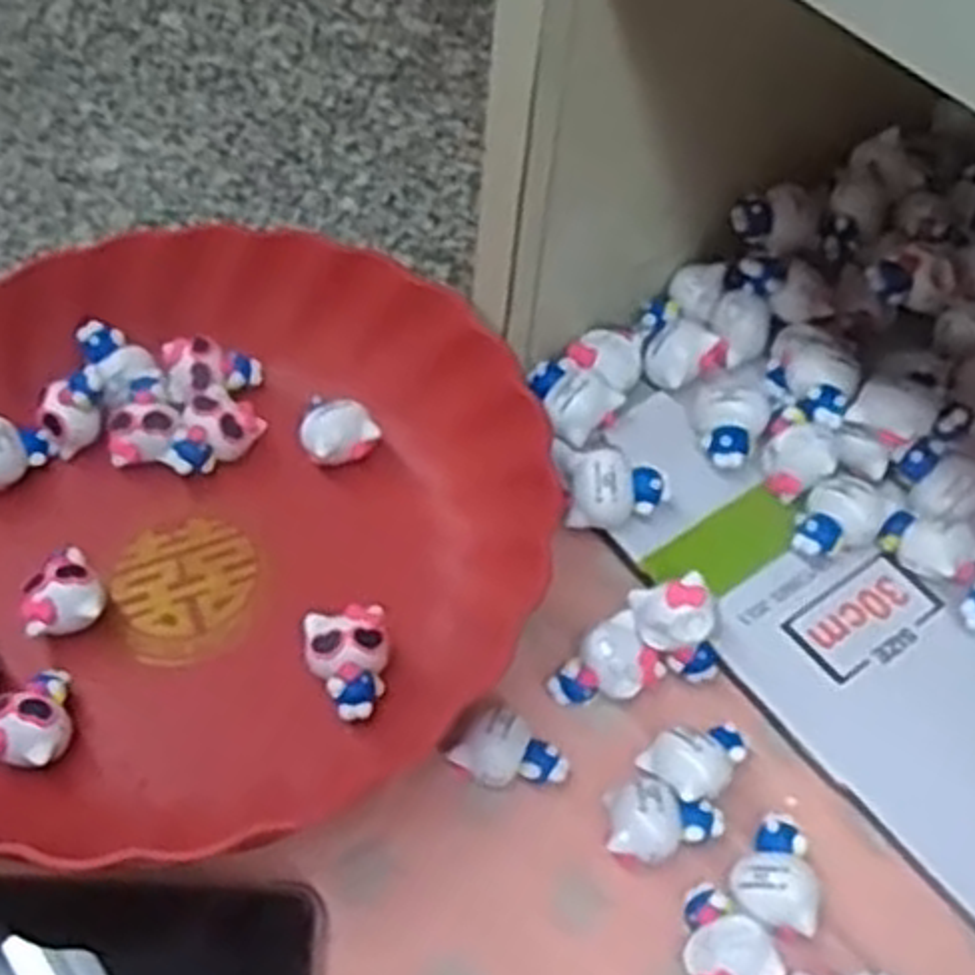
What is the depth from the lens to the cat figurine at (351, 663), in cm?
41.3
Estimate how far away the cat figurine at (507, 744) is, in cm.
40.3
